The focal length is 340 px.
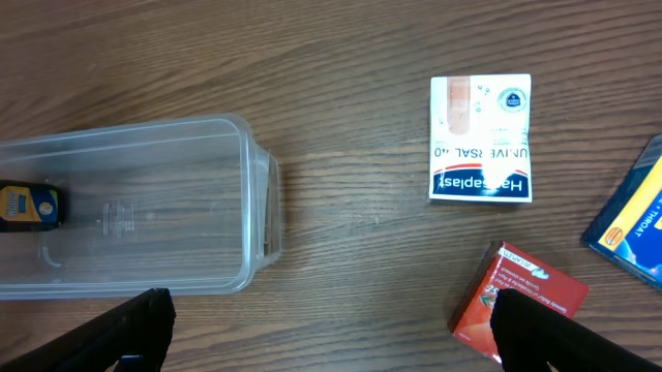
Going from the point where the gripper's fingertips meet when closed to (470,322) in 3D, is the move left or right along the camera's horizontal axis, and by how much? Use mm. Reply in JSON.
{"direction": "right", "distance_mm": 112}

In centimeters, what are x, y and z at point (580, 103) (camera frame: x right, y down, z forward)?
(22.5, -7.2, 29.6)

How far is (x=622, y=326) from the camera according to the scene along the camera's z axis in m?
0.27

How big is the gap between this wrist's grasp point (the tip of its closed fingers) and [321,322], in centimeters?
24.4

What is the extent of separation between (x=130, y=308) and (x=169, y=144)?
25.7 centimetres

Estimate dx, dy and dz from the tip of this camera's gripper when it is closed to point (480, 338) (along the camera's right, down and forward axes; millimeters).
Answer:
(119, 85, 165)

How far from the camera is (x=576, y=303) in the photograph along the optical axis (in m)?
0.25

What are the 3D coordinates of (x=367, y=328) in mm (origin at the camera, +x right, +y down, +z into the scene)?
(37, 133, 310)

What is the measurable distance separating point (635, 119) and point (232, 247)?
38.8cm

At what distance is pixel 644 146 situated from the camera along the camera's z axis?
0.28 m

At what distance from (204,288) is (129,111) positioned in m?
0.27

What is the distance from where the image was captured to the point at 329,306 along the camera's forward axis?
1.046 feet

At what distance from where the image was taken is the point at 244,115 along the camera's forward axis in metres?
0.36

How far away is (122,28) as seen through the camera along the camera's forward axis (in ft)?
1.33

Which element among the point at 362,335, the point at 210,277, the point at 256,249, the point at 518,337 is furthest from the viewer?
the point at 210,277

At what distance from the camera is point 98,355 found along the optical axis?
68 mm

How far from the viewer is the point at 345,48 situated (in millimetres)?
346

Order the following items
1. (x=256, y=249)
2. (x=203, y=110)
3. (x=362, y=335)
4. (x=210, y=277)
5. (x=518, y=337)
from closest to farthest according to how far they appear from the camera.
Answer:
1. (x=518, y=337)
2. (x=256, y=249)
3. (x=362, y=335)
4. (x=210, y=277)
5. (x=203, y=110)

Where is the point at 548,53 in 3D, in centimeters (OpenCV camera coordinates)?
(20.4, -12.1, 30.7)

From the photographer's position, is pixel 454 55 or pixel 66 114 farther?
pixel 66 114

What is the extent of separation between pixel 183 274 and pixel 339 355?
18.1 cm

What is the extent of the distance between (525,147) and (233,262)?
288mm

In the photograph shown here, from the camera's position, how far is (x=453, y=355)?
29.3 cm

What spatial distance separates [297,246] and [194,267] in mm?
114

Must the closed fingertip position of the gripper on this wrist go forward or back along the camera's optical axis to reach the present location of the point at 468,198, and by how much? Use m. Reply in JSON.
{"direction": "forward", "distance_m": 0.176}

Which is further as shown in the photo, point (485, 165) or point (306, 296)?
point (306, 296)
